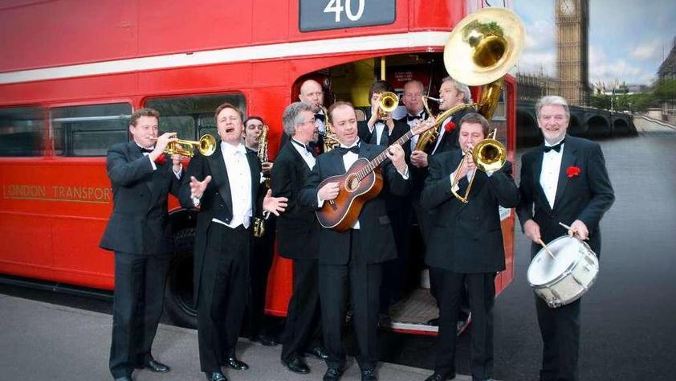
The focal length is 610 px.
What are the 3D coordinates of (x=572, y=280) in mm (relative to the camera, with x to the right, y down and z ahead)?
(1240, 473, 3209)

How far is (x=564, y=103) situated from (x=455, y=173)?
759 millimetres

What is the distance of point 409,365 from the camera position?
15.8 feet

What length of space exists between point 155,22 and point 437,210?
10.5ft

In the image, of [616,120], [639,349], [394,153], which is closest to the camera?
[394,153]

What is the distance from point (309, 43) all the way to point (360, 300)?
2.02 meters

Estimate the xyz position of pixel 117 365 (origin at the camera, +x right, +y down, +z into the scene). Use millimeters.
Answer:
(-1442, 1142, 3954)

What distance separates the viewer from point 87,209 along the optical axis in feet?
19.2

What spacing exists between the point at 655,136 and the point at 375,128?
278 cm

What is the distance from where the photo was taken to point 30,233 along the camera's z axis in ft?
20.8

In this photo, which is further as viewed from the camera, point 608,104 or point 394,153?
point 608,104

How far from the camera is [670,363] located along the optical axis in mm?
4734

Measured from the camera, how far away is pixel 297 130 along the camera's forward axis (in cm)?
410

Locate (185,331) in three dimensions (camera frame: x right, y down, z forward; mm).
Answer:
(-1284, 1183, 5080)

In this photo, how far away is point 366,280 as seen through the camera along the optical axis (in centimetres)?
390

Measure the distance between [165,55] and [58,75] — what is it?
1.43m

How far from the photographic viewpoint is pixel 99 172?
5.74m

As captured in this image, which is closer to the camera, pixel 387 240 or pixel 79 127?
pixel 387 240

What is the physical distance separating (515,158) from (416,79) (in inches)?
48.9

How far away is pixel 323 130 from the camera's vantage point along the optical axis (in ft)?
15.6

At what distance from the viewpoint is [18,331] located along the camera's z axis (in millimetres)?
5164

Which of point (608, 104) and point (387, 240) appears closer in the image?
point (387, 240)

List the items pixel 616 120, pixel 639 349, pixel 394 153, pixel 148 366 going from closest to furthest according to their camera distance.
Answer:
1. pixel 394 153
2. pixel 148 366
3. pixel 639 349
4. pixel 616 120
